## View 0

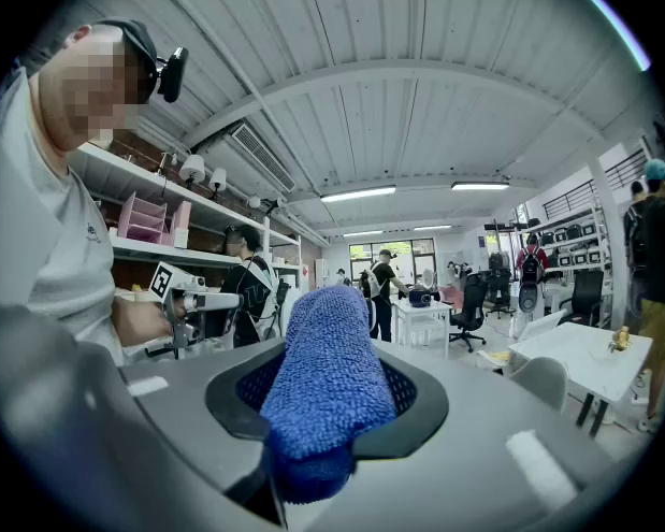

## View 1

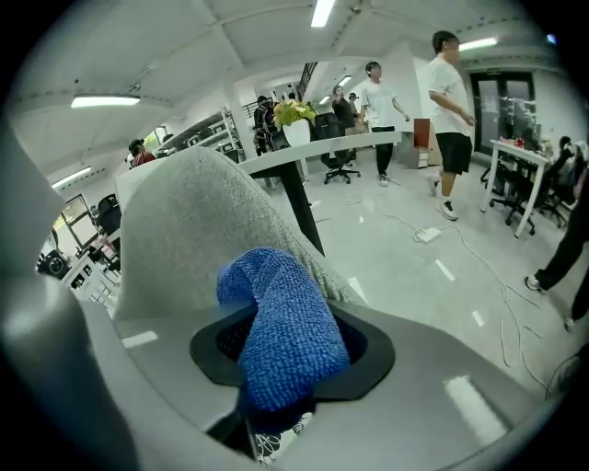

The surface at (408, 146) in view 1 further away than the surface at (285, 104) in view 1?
yes
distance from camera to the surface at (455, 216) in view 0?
approx. 3.92 meters
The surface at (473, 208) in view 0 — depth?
approx. 3.61 meters
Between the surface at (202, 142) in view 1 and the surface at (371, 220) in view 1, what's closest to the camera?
the surface at (371, 220) in view 1
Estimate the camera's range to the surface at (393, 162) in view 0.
approx. 2.14 meters
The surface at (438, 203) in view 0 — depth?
approx. 3.52 meters
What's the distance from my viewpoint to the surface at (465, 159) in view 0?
approx. 1.83 meters
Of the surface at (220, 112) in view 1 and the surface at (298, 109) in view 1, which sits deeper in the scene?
the surface at (220, 112) in view 1
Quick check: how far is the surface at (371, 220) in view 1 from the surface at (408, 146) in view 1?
approx. 2.32 meters
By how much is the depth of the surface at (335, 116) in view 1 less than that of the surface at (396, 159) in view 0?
0.51 meters
